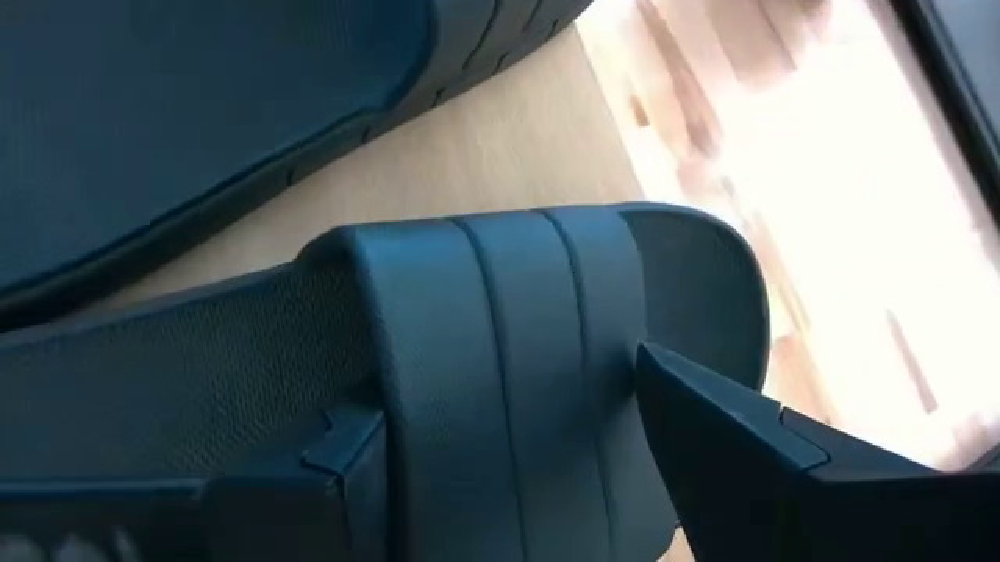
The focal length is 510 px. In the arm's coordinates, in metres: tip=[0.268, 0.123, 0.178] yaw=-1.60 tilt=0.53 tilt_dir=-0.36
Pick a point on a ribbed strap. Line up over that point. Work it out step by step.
Ribbed strap: at (516, 344)
Going straight down, the gripper lands at: (544, 364)
Gap right in the image ~ -0.009 m
Gap up in the image ~ 0.004 m
Image right, in the arm's axes = (cos(yaw), sin(yaw)) = (cos(-1.60), sin(-1.60)) = (-0.029, -1.000)
Image up, in the arm's axes = (-sin(yaw), cos(yaw)) = (1.000, -0.029)
Move = gap right * image right + gap up * image up = -0.009 * (-0.029, -1.000) + 0.004 * (1.000, -0.029) = (0.004, 0.009) m
Goal = tip + move = (0.268, 0.123) + (0.004, 0.009) = (0.272, 0.132) m
Length of the move = sqrt(0.004**2 + 0.009**2) = 0.010 m
Lined up already (within 0.02 m)? 0.010 < 0.02, so yes
